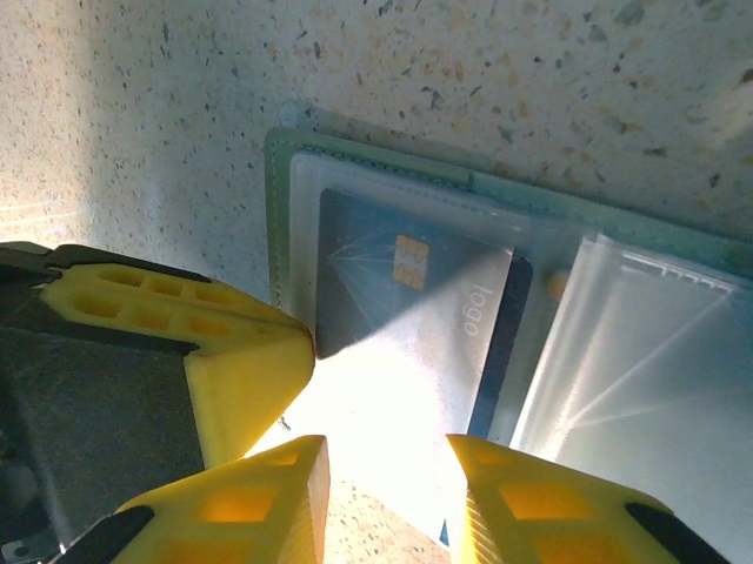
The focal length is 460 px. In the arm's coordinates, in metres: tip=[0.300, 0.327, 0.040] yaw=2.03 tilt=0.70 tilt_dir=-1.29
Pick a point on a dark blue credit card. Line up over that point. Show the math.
Dark blue credit card: pixel (400, 300)
Spot straight below the gripper: (440, 411)
Offset right in the image ≈ -0.012 m
Offset up in the image ≈ 0.026 m
Image right, in the arm's axes = (cos(yaw), sin(yaw)) = (cos(2.03), sin(2.03)) = (-0.443, 0.896)
Image up, in the arm's axes = (-sin(yaw), cos(yaw)) = (-0.896, -0.443)
Move = offset right * image right + offset up * image up = -0.012 * (-0.443, 0.896) + 0.026 * (-0.896, -0.443) = (-0.018, -0.022) m
New position = tip + move = (0.300, 0.327) + (-0.018, -0.022) = (0.282, 0.305) m
Length of the move = sqrt((-0.018)^2 + (-0.022)^2) = 0.028 m
Lined up already (within 0.02 m)? 0.028 >= 0.02, so no
